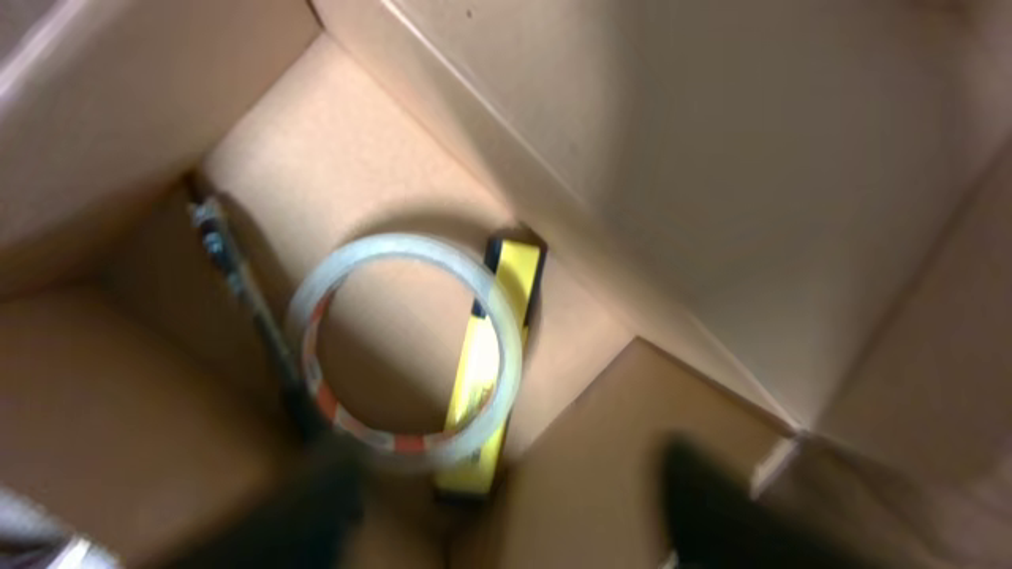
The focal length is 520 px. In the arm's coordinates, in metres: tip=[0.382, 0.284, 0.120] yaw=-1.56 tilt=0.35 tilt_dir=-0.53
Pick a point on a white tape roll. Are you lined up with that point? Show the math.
White tape roll: pixel (437, 449)
Spot straight below the gripper: (448, 326)
Offset right in the picture: about -0.006 m
Offset up in the picture: about -0.044 m
Picture right, in the arm's axes = (cos(yaw), sin(yaw)) = (cos(-1.56), sin(-1.56)) = (0.011, -1.000)
Picture up, in the arm's axes = (-sin(yaw), cos(yaw)) = (1.000, 0.011)
Move = offset right * picture right + offset up * picture up = -0.006 * (0.011, -1.000) + (-0.044) * (1.000, 0.011) = (-0.044, 0.006) m
Target = tip + move = (0.382, 0.284) + (-0.044, 0.006) = (0.338, 0.290) m
Distance to move = sqrt((-0.044)^2 + 0.006^2) = 0.044 m
Lined up (within 0.02 m)? 0.044 >= 0.02, so no
